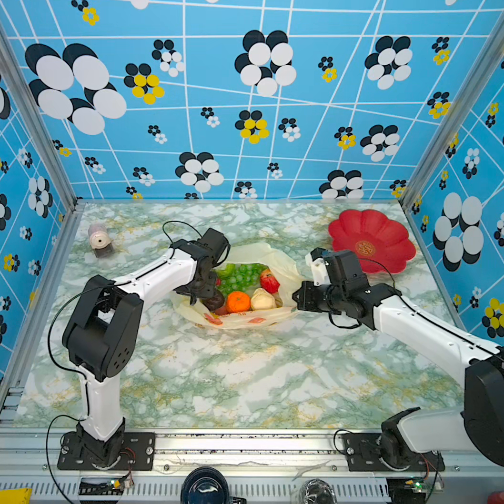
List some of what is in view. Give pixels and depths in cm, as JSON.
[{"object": "small pink roll object", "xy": [99, 236], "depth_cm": 102.9}, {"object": "yellow block", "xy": [10, 495], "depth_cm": 69.5}, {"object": "aluminium front rail frame", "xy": [263, 469], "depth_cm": 73.7}]
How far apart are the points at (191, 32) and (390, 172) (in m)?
0.768
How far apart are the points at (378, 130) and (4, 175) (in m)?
1.050
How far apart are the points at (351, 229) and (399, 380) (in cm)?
46.9
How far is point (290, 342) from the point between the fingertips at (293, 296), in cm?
12.7
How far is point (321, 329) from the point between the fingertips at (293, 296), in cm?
13.3
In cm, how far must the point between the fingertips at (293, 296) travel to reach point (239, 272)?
17.1
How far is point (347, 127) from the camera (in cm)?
105.2
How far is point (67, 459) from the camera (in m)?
0.736
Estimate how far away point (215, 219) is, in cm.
117.6
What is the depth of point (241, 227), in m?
1.159
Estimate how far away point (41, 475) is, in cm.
72.8
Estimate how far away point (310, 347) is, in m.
0.901
